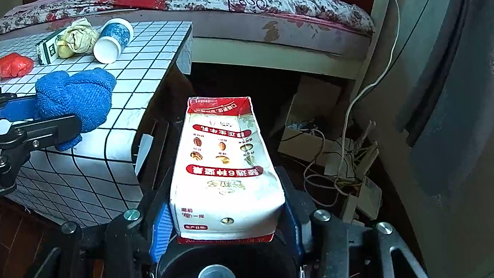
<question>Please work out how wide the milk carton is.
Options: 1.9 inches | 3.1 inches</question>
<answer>1.9 inches</answer>
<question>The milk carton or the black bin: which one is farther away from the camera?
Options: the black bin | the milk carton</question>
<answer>the black bin</answer>
